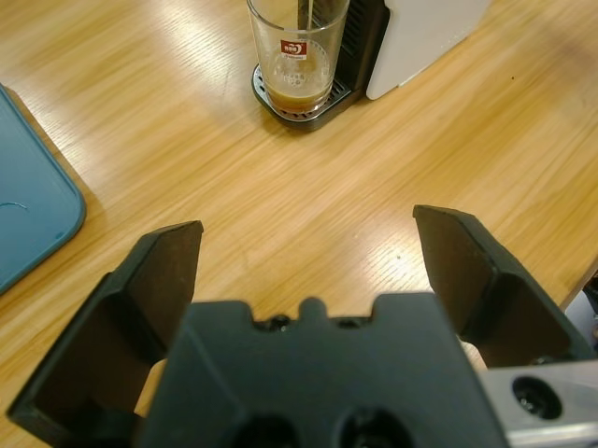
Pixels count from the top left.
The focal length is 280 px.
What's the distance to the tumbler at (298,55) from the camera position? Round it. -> 8 in.
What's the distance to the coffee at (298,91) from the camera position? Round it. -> 9 in.
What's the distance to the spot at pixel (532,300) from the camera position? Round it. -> 3 in.
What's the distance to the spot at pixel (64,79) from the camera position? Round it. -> 11 in.
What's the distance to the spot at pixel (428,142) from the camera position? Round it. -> 11 in.
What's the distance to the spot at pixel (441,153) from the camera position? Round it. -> 11 in.
